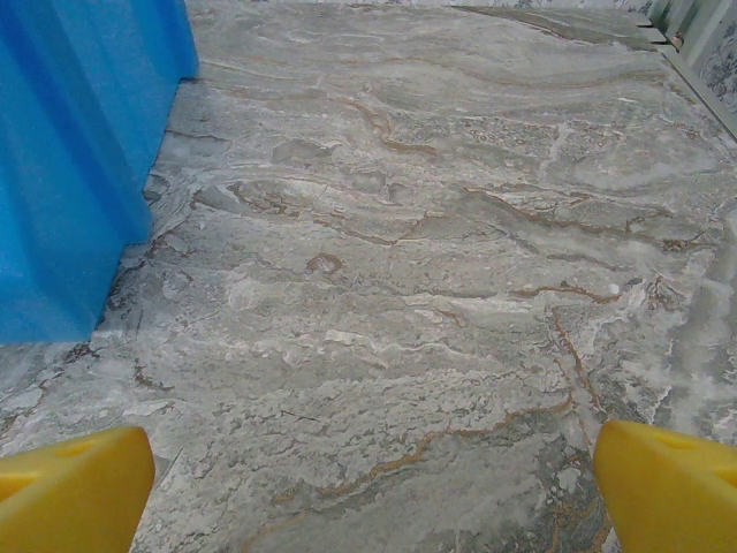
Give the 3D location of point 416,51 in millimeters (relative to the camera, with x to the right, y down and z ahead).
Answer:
(32, -156, 310)

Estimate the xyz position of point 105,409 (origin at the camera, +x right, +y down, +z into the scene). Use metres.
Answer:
(-0.091, 0.046, 0.153)

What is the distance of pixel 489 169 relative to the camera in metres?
0.23

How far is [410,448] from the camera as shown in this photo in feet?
0.49

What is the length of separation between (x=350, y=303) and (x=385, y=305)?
0.046 feet

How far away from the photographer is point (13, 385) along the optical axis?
0.16 meters

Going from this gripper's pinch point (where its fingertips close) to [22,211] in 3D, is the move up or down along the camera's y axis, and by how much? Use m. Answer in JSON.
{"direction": "up", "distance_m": 0.054}

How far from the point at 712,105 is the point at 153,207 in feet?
1.09

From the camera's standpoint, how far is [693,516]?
67mm

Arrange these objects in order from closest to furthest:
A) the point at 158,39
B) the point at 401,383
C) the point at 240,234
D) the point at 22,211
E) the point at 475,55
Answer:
the point at 22,211
the point at 401,383
the point at 240,234
the point at 158,39
the point at 475,55

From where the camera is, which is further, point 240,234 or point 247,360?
point 240,234

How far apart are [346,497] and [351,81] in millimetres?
241

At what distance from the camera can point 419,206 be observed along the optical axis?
21.7 centimetres

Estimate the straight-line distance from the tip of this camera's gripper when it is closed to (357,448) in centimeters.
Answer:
5.9

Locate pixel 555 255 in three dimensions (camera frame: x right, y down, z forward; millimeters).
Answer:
(83, -10, 201)

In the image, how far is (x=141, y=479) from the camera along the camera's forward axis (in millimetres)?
90

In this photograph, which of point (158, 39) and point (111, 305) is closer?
point (111, 305)

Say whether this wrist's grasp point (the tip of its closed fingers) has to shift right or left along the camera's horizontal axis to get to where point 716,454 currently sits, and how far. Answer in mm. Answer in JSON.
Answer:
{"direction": "right", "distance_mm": 56}

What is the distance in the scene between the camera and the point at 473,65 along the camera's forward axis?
0.984 feet

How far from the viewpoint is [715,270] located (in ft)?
0.65

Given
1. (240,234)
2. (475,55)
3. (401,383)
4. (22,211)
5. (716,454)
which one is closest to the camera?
(716,454)

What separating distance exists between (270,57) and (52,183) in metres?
0.20

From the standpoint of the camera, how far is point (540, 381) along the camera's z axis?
0.538 feet

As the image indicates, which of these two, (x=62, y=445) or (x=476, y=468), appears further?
(x=476, y=468)

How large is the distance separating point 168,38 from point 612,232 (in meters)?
0.26

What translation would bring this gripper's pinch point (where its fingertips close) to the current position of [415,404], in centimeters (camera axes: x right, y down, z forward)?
(1.5, 0.9, 6.4)

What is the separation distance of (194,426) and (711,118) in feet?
1.07
